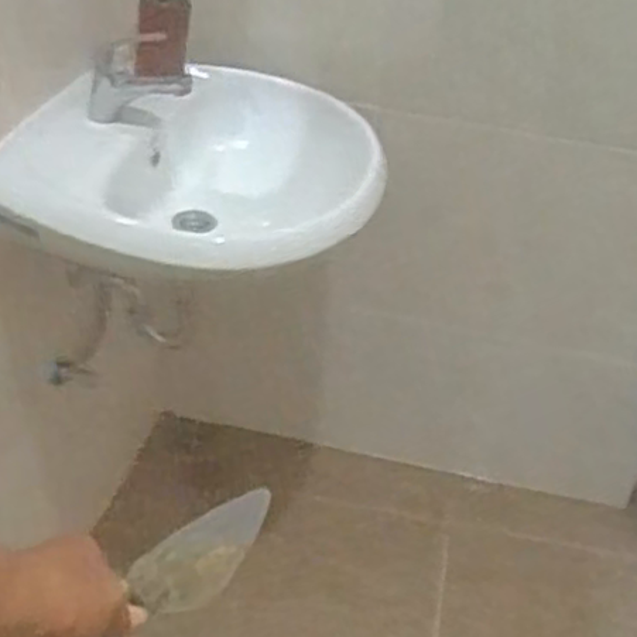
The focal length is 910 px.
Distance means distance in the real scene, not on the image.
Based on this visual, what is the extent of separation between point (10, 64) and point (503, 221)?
33.36 inches

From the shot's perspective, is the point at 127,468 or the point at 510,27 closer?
the point at 510,27

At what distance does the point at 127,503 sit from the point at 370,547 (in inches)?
18.32

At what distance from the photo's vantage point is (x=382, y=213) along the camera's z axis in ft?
5.366

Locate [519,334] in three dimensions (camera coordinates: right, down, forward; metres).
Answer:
(0.381, 0.029, 1.711)

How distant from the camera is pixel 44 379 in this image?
1431 mm

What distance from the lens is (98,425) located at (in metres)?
1.580

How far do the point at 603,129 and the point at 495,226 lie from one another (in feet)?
0.816

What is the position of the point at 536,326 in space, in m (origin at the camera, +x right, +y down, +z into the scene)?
(0.410, 0.016, 1.698)

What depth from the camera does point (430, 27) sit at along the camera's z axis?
4.776 ft

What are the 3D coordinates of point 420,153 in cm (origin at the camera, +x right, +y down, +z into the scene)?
(17.7, -28.7, 156.2)

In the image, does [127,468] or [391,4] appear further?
[127,468]

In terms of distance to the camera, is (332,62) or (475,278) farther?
(475,278)

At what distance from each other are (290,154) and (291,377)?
538mm

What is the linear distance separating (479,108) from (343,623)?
906mm

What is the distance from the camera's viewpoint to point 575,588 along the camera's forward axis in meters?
1.676

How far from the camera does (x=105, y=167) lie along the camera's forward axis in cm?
124.6

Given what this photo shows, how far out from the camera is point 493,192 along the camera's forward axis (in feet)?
5.199

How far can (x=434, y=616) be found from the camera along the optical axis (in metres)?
1.592

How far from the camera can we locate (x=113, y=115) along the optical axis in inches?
48.39

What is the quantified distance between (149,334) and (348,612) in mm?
599
